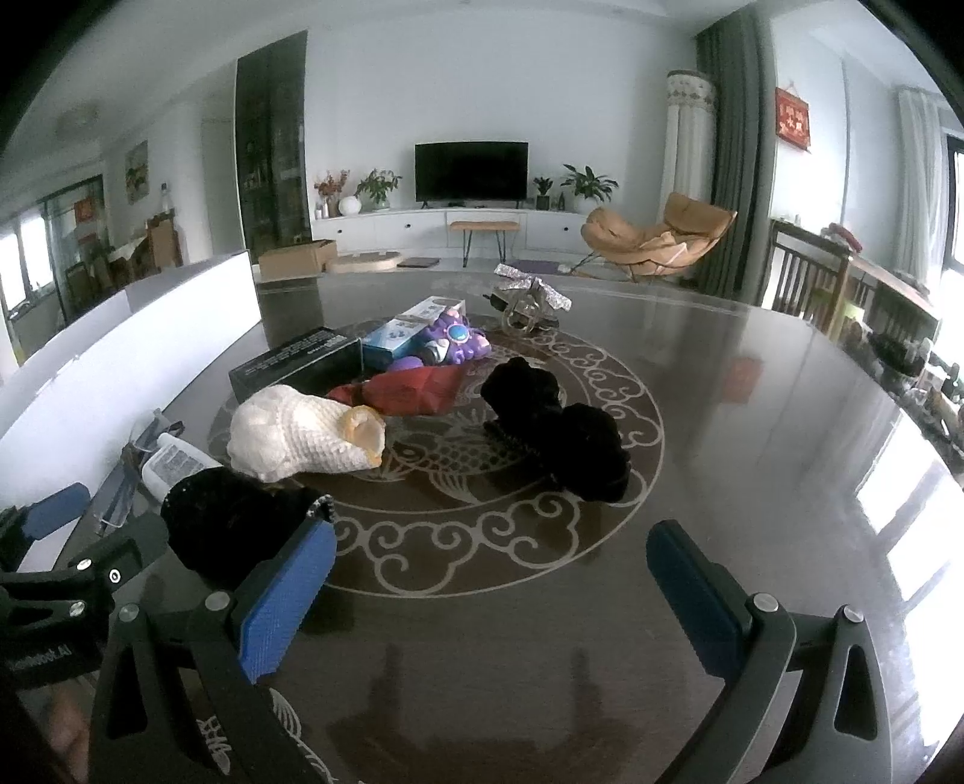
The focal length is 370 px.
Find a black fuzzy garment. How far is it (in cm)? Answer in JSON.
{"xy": [560, 432], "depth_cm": 18.0}
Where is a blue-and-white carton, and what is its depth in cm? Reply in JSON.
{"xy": [397, 337], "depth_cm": 29.0}
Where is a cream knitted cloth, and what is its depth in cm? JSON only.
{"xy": [296, 436], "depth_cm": 18.2}
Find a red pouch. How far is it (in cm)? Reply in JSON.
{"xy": [416, 389], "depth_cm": 23.6}
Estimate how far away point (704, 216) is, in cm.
170.1
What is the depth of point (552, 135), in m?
2.191
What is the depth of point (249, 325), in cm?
38.2
